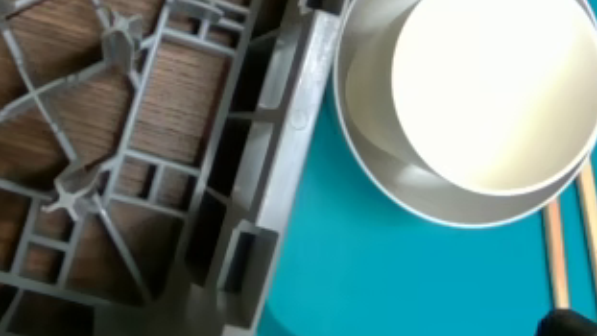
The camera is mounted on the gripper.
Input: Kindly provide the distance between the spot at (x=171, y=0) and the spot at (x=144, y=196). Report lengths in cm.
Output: approx. 8.3 centimeters
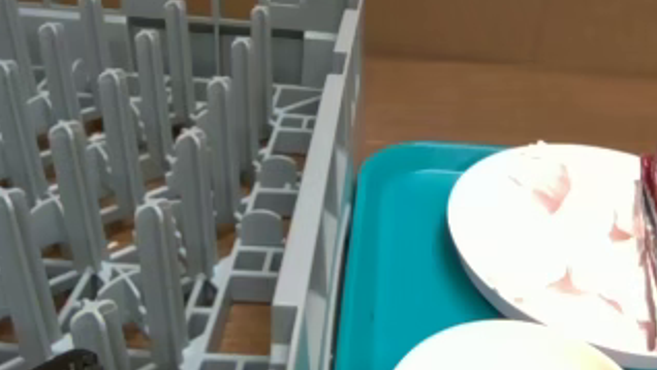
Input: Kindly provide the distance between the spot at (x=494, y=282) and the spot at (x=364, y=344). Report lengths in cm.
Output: approx. 7.5 centimeters
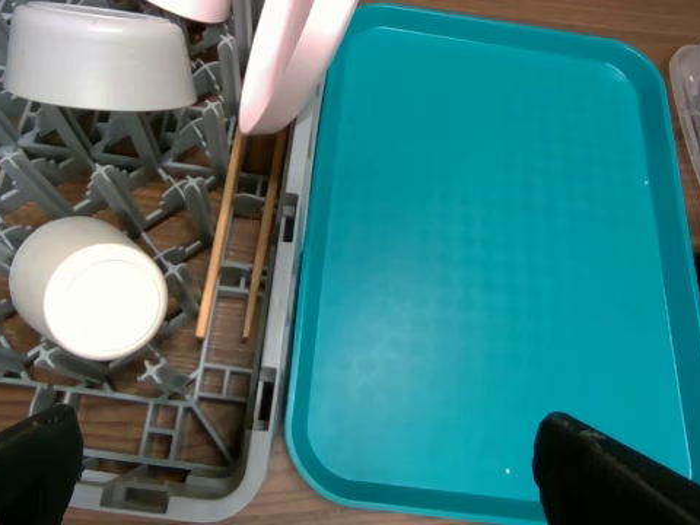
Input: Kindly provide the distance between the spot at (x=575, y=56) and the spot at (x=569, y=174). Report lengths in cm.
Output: approx. 12.9 centimeters
